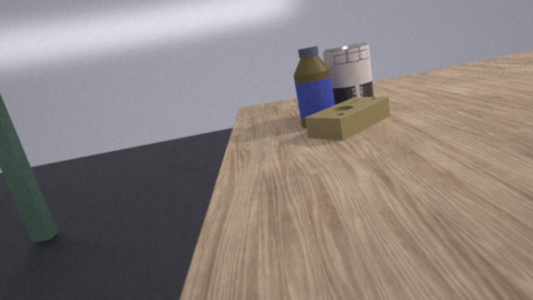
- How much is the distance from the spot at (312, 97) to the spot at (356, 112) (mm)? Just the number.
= 84
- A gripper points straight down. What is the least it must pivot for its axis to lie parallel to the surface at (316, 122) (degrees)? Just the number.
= 1
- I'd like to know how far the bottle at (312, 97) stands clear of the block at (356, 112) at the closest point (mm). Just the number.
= 8
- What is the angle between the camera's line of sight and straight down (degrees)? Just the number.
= 74
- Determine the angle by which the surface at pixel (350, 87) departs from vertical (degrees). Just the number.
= 0
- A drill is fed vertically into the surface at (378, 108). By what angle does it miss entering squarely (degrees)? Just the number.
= 90
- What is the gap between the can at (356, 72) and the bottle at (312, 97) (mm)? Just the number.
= 14
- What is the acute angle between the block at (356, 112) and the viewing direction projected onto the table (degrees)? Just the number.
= 51
